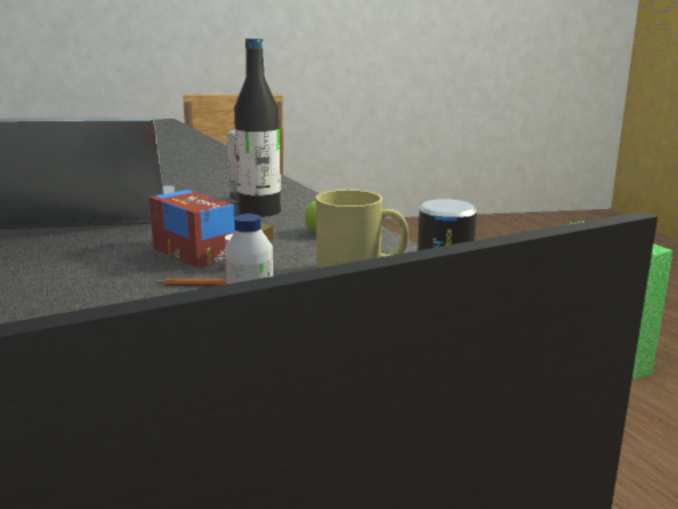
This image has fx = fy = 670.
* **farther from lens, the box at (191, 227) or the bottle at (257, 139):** the bottle
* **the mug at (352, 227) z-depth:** 33.9 in
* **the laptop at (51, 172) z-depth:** 41.2 in
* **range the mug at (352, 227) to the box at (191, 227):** 9.1 in
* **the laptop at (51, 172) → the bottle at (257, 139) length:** 12.8 in
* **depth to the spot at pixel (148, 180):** 42.7 in
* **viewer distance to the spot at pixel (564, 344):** 25.6 in
